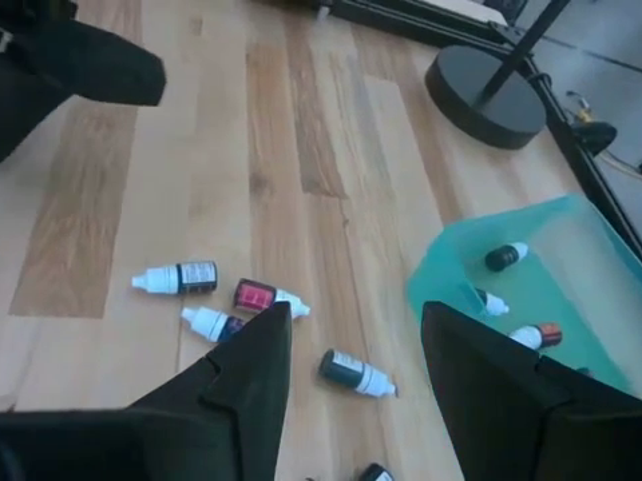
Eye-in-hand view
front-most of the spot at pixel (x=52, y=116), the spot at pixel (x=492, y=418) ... The spot at pixel (x=492, y=418)
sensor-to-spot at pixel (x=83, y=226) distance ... 270 millimeters
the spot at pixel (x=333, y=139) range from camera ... 402 millimeters
